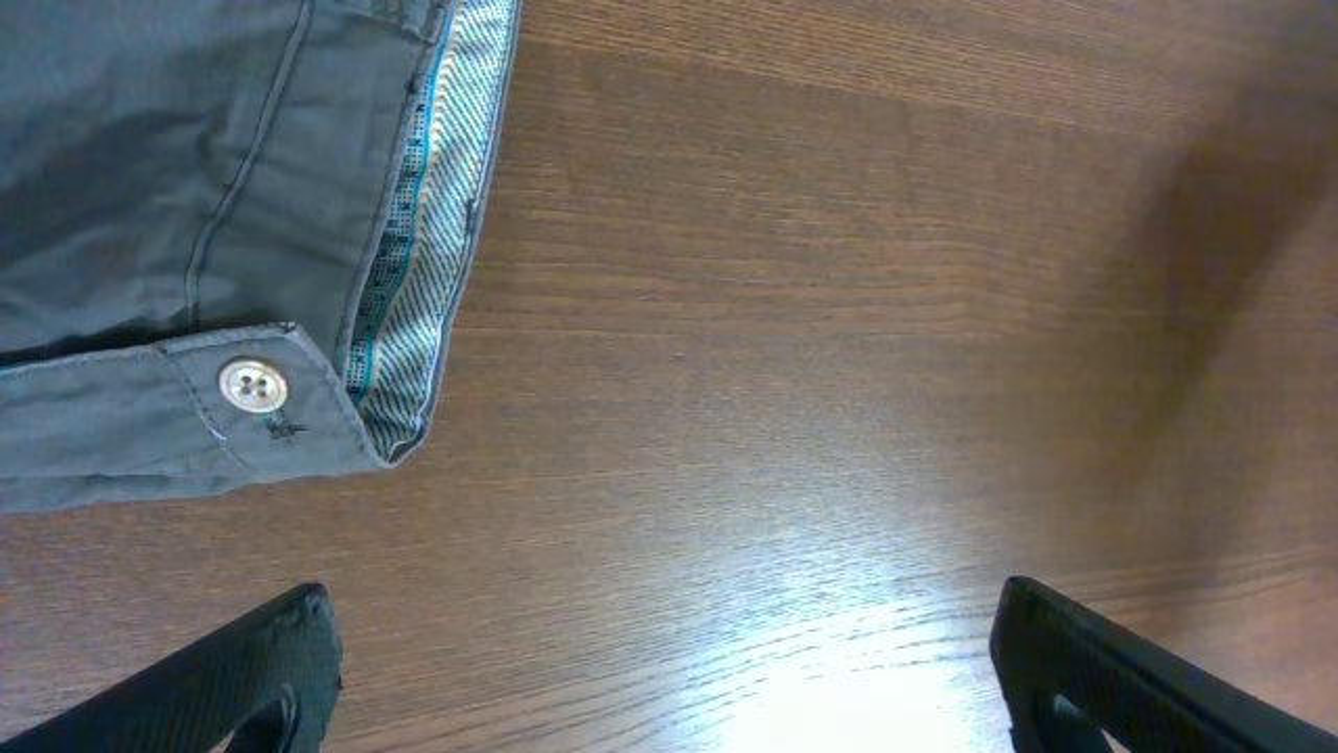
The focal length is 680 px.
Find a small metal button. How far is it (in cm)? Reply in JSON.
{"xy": [254, 383], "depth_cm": 16.4}
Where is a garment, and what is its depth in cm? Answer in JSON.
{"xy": [247, 139], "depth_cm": 18.3}
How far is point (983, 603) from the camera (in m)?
0.345
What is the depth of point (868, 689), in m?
0.321
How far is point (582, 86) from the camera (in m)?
0.248
